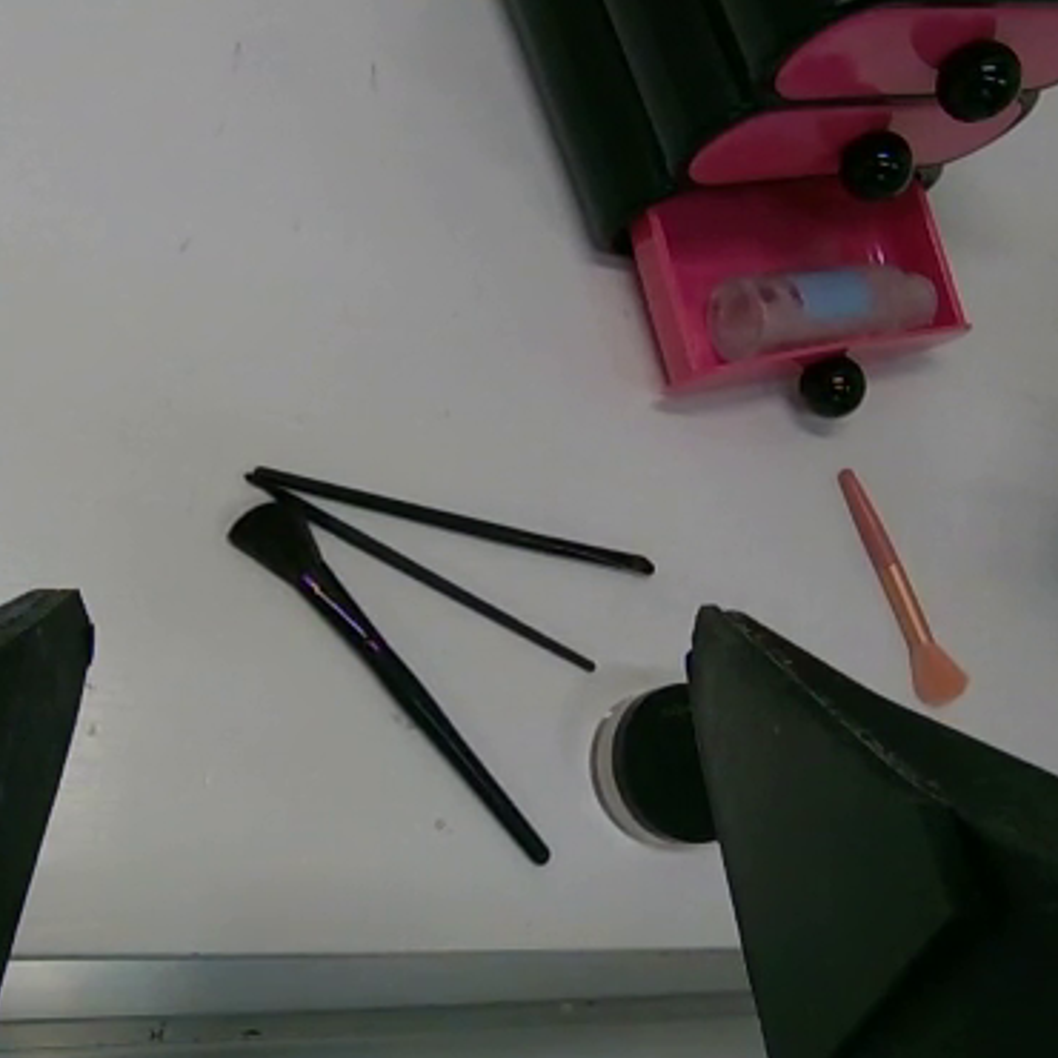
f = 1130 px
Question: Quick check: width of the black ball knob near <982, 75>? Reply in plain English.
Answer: Around 2.9 centimetres across.

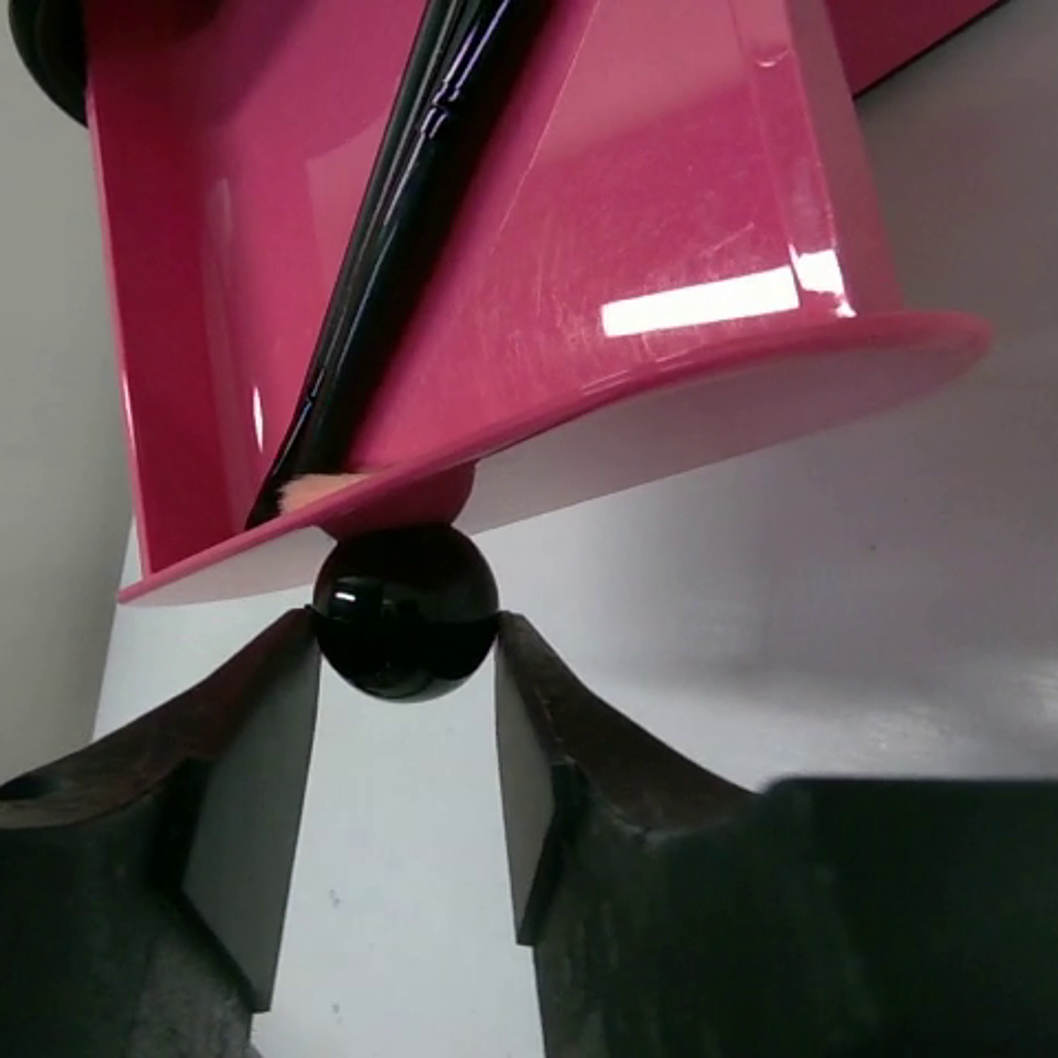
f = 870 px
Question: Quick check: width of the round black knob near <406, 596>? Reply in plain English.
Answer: Around 2.9 centimetres across.

